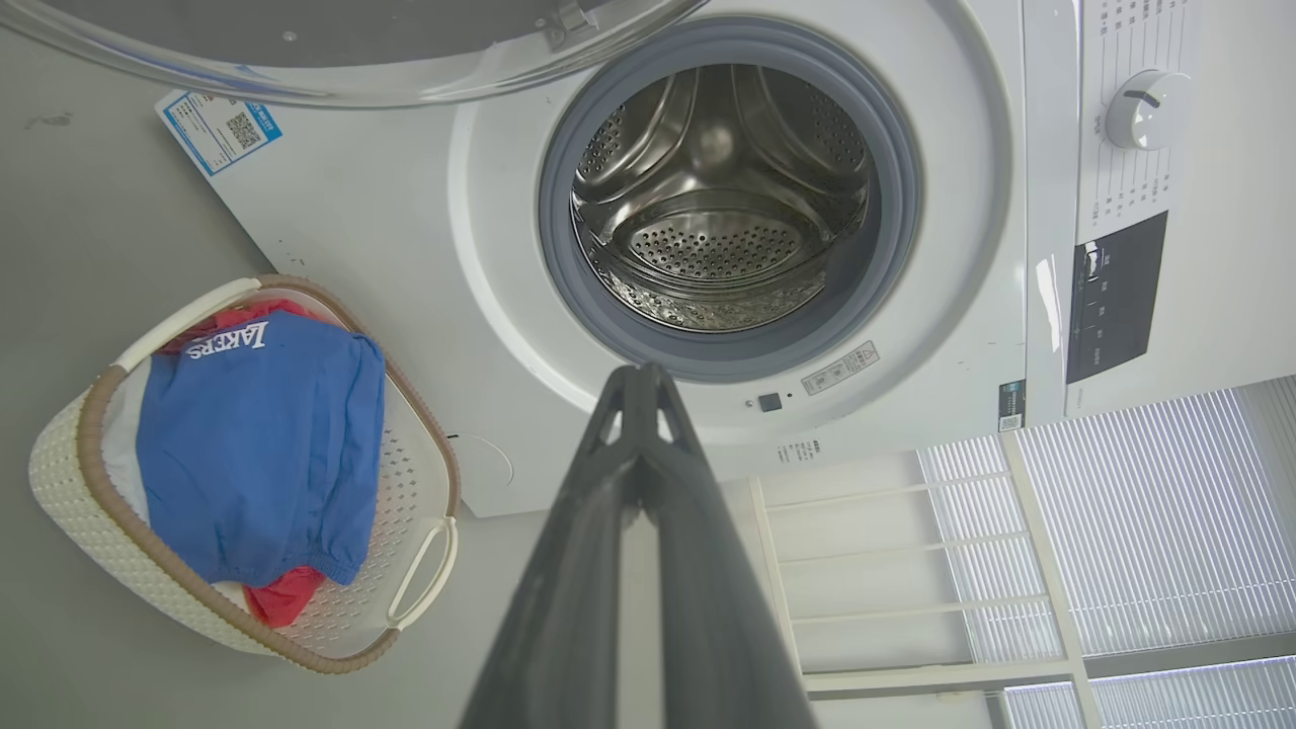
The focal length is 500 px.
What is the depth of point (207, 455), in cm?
36.2
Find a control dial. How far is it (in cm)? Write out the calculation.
Location: (1145, 106)
Endpoints: (1139, 149), (1153, 69)
Apparent size = sqrt((1153 - 1139)^2 + (149 - 69)^2) = 81 px
Real size ≈ 5.7 cm
Distance from the camera = focal length * real size / apparent size = 500 * 5.7 / 81 = 35.2 cm
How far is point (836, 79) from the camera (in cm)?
38.2
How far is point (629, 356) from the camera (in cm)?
54.2
